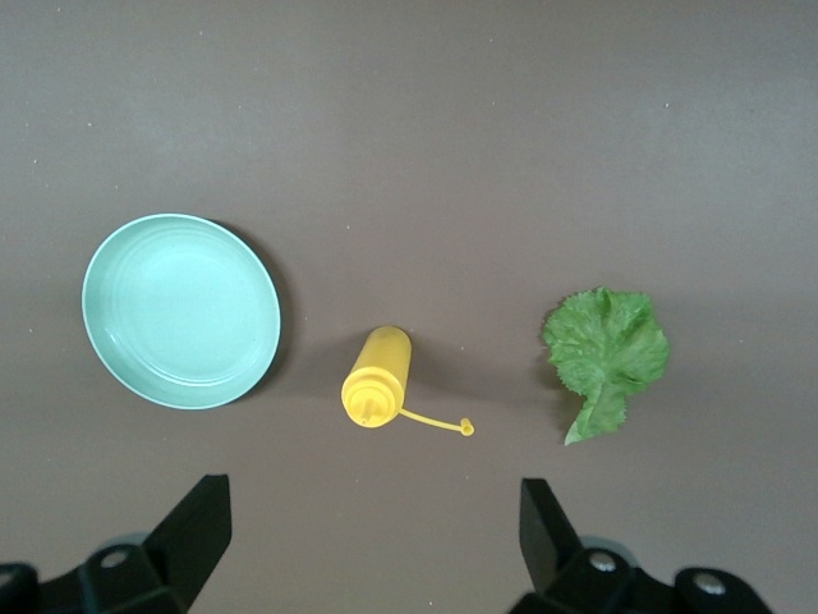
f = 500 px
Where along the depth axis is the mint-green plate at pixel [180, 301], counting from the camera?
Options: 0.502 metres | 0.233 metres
0.502 metres
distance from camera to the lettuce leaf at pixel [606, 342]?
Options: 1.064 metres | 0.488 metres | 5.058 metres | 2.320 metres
0.488 metres
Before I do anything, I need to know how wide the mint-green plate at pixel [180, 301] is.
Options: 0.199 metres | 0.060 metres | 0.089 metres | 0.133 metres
0.199 metres
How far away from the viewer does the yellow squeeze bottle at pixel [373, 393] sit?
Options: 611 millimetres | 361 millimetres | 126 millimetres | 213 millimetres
361 millimetres
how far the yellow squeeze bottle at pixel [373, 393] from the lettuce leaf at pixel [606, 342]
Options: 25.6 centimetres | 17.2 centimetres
25.6 centimetres
